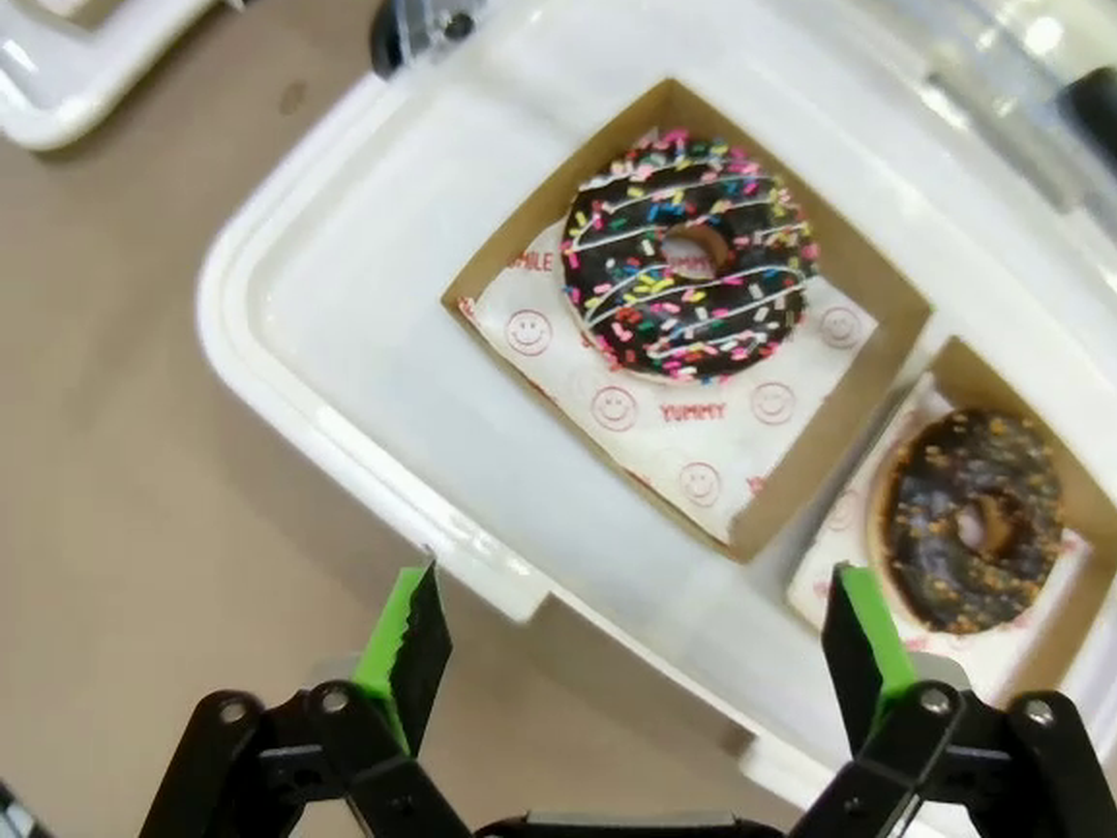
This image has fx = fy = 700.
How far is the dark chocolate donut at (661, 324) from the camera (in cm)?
25.0
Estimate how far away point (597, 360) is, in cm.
25.6
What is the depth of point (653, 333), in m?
0.235
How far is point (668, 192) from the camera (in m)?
0.240
